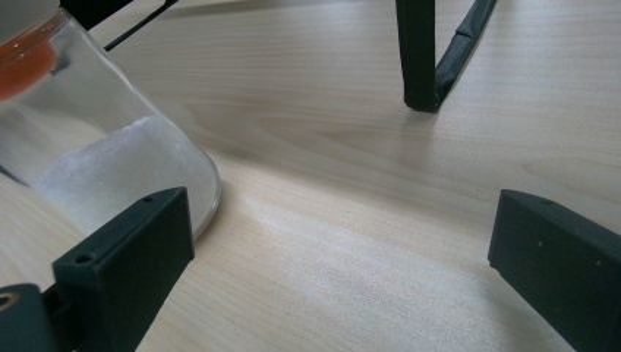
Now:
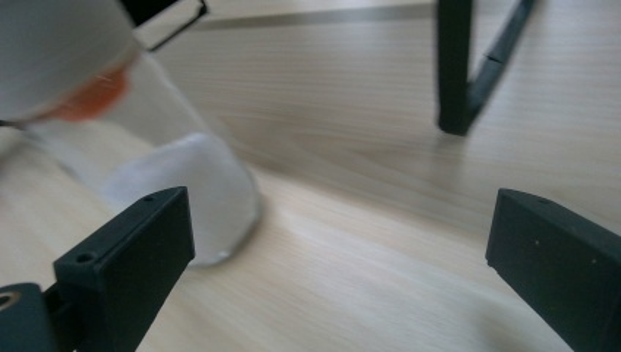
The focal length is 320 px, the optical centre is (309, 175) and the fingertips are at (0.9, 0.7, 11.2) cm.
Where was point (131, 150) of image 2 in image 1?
[76, 138]
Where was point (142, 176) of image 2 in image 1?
[84, 165]
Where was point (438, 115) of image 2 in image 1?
[404, 92]
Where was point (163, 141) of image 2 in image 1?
[111, 127]
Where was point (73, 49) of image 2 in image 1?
out of view
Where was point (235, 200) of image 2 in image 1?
[191, 187]
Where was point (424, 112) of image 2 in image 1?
[394, 90]
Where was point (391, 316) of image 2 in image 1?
[356, 302]
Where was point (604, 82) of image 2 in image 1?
[576, 53]
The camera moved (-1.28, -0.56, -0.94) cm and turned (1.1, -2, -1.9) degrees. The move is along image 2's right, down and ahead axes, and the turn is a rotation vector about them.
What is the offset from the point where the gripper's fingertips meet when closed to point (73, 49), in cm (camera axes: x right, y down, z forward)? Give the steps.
Match in image 1: out of view, so can't triangulate
Estimated depth ≈ 9.4 cm
Right of the camera = (x − centre x) × depth ÷ focal length = (73 − 309) × 9.4 ÷ 320 = -6.9 cm
Down from the camera = (y − centre y) × depth ÷ focal length = (49 − 175) × 9.4 ÷ 320 = -3.7 cm
From the fingertips = (right, down, depth) − fingertips = (-6.9, -3.7, 9.4) − (0.9, 0.7, 11.2) = (-7.8, -4.4, -1.8) cm
Between the fingers? no
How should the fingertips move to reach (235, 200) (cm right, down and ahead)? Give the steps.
Match in image 1: (191, 187)
Lens distortion: small
Corrected for the turn = (191, 187) rotated by (-1.1, 2, 1.9) degrees = (203, 189)
Shift in x = 203 − 235 = -32 px
Pixels from centre = 203 − 309 = -106 px
Depth = (focal length × move right − pixels from centre × move ahead) ÷ shift = (320 × (-1.28) − (-106) × (-0.94)) ÷ (-32) = (-409.6 − 99.64) ÷ (-32) = -509.24 ÷ (-32) = 15.9 cm
Right of the camera = (x − centre x) × depth ÷ focal length = (235 − 309) × 15.9 ÷ 320 = -3.7 cm
Down from the camera = (y − centre y) × depth ÷ focal length = (200 − 175) × 15.9 ÷ 320 = 1.2 cm
From the fingertips = (right, down, depth) − fingertips = (-3.7, 1.2, 15.9) − (0.9, 0.7, 11.2) = (-4.6, 0.5, 4.7) cm
Between the fingers? no
